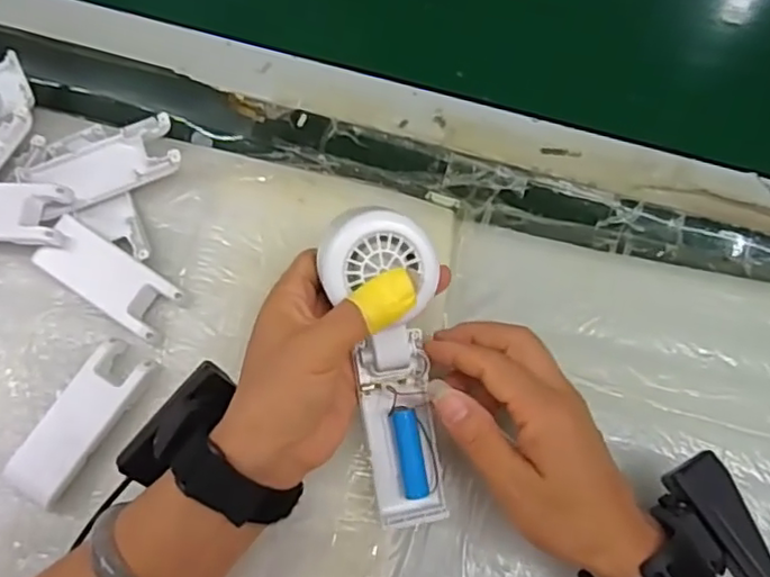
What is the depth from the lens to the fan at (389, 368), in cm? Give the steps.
Edges: (363, 209), (442, 519)
Actual size across the line of sight ≈ 16.8 cm
Apparent size = √((442 − 363)² + (519 − 209)²) = 320 px
Focal length ≈ 670 px
Depth = focal length × actual size ÷ apparent size = 670 × 16.8 ÷ 320 = 35.2 cm
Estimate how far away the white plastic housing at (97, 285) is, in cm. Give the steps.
Edges: (34, 253), (153, 334)
Actual size across the line of sight ≈ 9.1 cm
Apparent size = √((153 − 34)² + (334 − 253)²) = 144 px
Depth = focal length × actual size ÷ apparent size = 670 × 9.1 ÷ 144 = 42.3 cm
